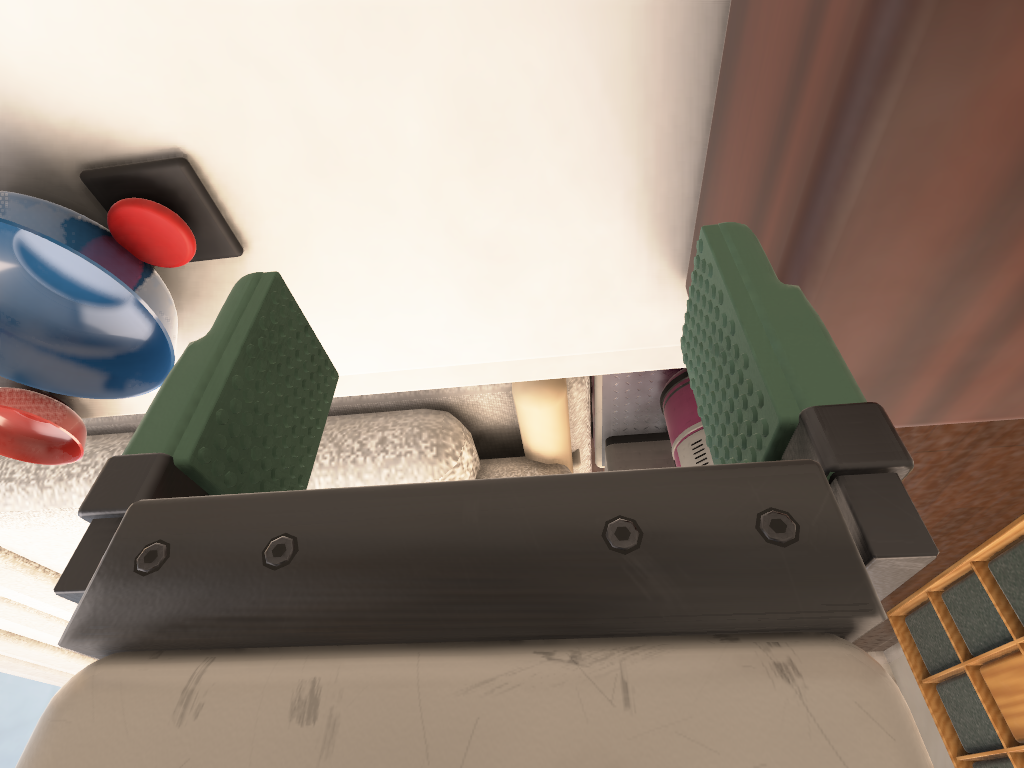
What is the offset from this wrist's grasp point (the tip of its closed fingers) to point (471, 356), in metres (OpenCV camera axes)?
(-0.027, -0.003, 0.279)

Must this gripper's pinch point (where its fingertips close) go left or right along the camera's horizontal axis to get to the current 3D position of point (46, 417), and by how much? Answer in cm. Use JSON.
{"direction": "left", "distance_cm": 36.9}

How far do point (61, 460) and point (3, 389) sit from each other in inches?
3.28

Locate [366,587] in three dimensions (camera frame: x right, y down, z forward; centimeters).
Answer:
(-1.7, 2.4, 6.2)

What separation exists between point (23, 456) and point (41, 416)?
87 millimetres

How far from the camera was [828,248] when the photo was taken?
0.179 metres

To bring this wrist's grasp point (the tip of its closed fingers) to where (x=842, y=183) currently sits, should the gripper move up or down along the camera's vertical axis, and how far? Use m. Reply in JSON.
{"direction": "up", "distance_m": 0.044}

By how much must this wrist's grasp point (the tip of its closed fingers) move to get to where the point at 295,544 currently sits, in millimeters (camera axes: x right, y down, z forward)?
(-23, 39, -63)

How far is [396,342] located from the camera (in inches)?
15.63

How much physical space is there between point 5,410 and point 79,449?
0.066 m

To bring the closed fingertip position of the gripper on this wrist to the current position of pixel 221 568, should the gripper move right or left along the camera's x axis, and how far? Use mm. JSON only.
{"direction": "left", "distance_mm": 32}

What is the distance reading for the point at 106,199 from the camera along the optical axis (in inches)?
11.63

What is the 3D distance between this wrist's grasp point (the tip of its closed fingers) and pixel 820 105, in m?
0.122

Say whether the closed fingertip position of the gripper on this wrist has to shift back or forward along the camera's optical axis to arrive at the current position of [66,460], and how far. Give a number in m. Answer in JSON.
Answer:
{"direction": "forward", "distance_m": 0.336}

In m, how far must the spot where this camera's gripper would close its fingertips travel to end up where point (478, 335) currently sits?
0.263

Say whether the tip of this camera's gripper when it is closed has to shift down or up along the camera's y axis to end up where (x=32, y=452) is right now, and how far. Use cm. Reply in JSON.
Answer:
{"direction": "down", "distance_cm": 8.0}

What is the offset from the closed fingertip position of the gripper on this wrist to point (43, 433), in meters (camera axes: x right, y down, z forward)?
(-0.420, 0.063, 0.340)

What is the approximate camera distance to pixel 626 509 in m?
0.064

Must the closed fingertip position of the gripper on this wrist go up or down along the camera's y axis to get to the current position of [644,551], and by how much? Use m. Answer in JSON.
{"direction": "down", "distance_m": 0.038}

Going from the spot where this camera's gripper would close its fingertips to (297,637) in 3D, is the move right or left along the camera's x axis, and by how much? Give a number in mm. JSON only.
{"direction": "left", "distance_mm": 20}
